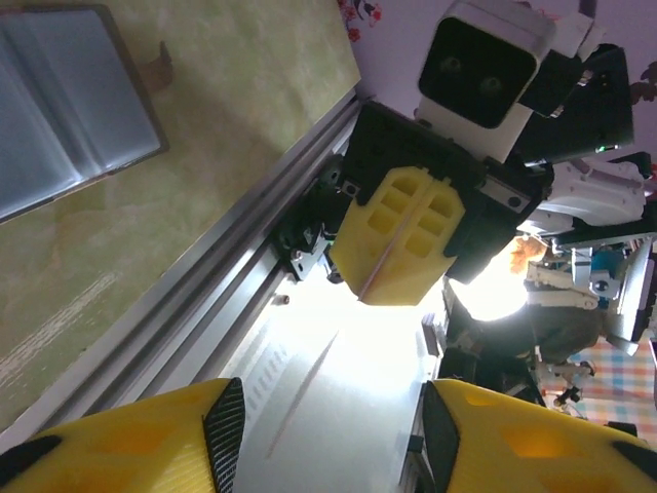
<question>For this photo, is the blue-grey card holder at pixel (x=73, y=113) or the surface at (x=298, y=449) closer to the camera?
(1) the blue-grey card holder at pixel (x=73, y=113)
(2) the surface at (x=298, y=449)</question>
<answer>1</answer>
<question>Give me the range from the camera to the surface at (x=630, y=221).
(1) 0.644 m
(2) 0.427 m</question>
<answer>2</answer>
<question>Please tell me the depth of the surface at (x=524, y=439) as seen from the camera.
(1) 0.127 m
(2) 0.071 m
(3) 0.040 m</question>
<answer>2</answer>
